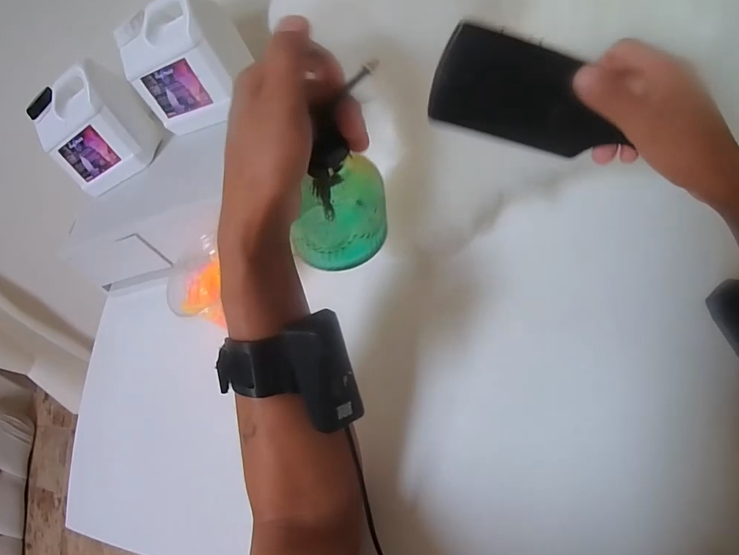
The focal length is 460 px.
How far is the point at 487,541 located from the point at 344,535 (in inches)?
4.29

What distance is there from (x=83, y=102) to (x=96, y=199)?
15.6 centimetres

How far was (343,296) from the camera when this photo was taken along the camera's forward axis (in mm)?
459

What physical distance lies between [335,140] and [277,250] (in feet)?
0.268

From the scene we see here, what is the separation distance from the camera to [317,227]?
319 mm

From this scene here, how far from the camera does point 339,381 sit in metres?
0.254

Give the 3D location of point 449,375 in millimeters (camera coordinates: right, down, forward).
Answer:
(65, 81, 366)

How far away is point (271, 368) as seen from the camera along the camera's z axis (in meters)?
0.266

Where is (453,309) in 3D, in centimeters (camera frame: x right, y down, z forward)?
(7.4, 2.8, 39.6)

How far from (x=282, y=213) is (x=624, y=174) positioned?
1.099ft

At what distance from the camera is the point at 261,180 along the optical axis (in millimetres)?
234

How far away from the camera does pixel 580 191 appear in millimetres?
406

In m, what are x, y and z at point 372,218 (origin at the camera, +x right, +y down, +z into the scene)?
(0.002, -0.041, 0.319)

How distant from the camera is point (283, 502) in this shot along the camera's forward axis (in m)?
0.270

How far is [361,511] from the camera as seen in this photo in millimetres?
277

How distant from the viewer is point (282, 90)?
221 millimetres
